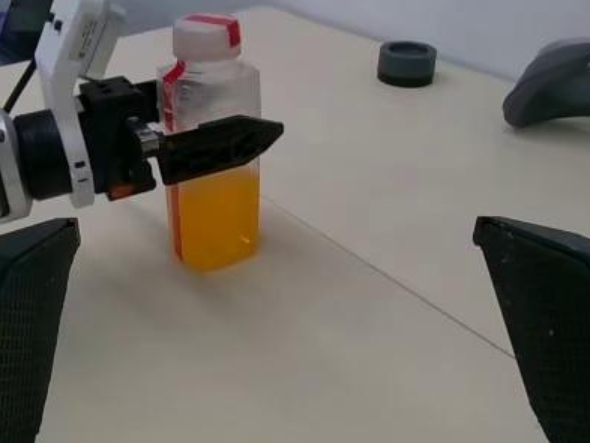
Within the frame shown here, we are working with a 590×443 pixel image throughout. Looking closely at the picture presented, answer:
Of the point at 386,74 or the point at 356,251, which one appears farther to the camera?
the point at 386,74

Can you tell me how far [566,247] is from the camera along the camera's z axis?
85mm

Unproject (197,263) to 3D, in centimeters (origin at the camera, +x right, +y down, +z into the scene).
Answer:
(-6.3, 2.7, 37.7)

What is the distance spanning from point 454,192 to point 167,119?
247 millimetres

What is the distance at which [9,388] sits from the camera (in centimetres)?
6.9

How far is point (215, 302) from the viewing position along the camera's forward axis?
354 mm

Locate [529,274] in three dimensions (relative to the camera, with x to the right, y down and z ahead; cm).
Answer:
(3.4, 0.8, 9.2)

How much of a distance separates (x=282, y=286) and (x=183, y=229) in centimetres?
7.1

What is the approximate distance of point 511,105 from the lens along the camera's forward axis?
53.1 cm

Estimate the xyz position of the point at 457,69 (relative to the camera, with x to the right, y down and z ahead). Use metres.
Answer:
(0.181, -0.171, 0.682)

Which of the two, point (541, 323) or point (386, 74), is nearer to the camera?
point (541, 323)

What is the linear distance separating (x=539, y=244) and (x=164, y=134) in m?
0.256

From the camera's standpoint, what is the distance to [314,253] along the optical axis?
0.400m

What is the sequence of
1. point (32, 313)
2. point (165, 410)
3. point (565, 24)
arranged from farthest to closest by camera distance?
point (565, 24), point (165, 410), point (32, 313)

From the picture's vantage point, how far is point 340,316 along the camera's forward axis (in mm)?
354

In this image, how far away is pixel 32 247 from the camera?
0.259 feet

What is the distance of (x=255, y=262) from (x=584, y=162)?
0.307 meters

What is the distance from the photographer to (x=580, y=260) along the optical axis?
81 mm

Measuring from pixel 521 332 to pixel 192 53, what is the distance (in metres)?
0.255

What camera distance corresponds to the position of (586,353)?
0.079 m

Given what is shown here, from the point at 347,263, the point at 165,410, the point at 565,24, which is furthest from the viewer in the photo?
the point at 565,24

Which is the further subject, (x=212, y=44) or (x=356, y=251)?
(x=356, y=251)

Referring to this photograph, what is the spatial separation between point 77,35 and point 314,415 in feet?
0.694
